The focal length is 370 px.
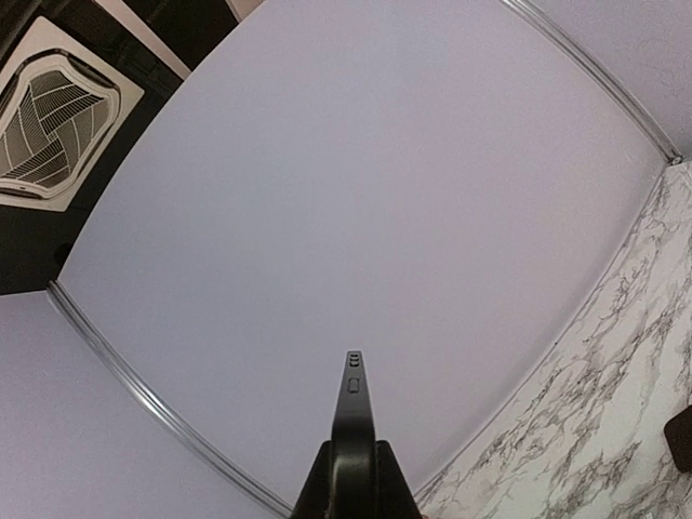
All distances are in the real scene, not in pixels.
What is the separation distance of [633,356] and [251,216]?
0.696 m

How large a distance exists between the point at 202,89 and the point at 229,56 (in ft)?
0.302

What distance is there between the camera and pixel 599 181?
640 mm

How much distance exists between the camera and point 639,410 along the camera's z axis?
33.6 centimetres

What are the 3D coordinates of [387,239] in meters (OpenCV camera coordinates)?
(0.064, -0.051, 0.670)

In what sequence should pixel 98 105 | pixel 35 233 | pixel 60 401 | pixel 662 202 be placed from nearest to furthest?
1. pixel 60 401
2. pixel 662 202
3. pixel 98 105
4. pixel 35 233

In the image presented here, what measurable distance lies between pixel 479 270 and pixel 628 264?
303 mm

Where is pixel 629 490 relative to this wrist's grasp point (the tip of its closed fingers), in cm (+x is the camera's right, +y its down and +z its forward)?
(30.2, 19.1, 17.4)

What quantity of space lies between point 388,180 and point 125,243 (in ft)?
1.877

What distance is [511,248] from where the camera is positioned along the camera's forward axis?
0.655 meters

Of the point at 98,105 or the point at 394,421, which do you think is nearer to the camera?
the point at 394,421

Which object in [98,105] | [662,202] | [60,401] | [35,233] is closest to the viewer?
[60,401]

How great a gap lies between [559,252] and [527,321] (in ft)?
0.503

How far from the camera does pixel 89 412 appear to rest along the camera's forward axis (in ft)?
1.779

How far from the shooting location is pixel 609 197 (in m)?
0.639

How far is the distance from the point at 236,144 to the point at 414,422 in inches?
25.78

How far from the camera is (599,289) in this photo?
602 millimetres

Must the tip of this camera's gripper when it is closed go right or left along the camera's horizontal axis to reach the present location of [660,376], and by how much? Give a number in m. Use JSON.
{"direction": "right", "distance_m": 0.391}

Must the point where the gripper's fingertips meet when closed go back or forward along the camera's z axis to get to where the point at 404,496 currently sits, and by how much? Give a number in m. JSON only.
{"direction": "back", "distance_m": 0.028}

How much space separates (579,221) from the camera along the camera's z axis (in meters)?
0.645

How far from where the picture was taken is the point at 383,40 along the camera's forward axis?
0.659 m

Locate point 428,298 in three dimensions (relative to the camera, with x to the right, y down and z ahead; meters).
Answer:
(0.141, 0.059, 0.667)

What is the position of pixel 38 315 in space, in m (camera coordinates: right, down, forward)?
(-0.714, 0.109, 0.612)

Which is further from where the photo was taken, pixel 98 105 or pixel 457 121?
pixel 98 105

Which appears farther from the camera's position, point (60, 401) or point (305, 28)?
point (305, 28)

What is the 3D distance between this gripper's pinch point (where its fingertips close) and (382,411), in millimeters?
628

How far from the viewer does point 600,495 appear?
29.8 cm
